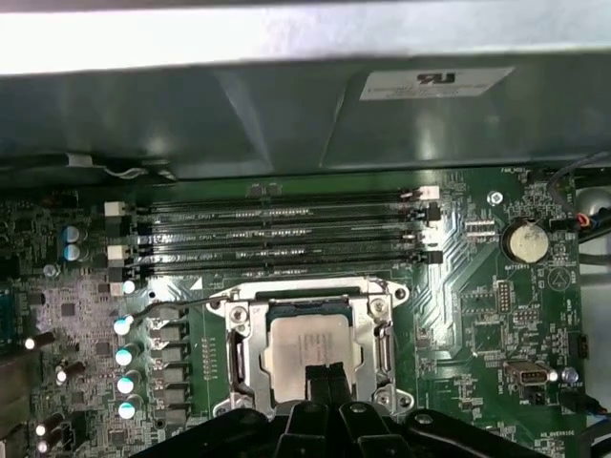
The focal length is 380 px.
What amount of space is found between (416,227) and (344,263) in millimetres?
40

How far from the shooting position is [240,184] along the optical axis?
19.1cm

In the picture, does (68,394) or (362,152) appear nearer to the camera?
(362,152)

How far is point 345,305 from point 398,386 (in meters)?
0.052

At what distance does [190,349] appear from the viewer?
0.628 ft

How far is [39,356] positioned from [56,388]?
0.019m

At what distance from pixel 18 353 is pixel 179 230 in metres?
0.097

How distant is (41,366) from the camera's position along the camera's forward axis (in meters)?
0.189

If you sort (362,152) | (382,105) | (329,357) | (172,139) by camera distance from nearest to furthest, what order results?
(382,105) < (172,139) < (362,152) < (329,357)

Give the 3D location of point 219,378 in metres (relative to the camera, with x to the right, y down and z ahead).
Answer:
(-0.043, 0.074, 0.192)

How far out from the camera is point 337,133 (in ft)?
0.402

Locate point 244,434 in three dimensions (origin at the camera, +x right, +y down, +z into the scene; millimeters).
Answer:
(-15, 52, 97)

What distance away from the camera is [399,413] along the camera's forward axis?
7.58 inches

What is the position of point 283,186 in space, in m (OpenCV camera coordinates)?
(-0.010, -0.023, 0.191)

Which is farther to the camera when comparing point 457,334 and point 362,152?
point 457,334

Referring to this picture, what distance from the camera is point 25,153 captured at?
0.426 ft

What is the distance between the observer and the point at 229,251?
0.191m

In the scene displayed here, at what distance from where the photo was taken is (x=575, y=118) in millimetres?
117

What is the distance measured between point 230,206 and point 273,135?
77 mm

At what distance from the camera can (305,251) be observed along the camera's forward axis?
0.191 metres

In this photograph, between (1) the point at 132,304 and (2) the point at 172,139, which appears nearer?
(2) the point at 172,139

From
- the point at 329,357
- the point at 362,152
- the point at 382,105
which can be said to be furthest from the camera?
the point at 329,357

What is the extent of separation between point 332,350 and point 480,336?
7.8 centimetres
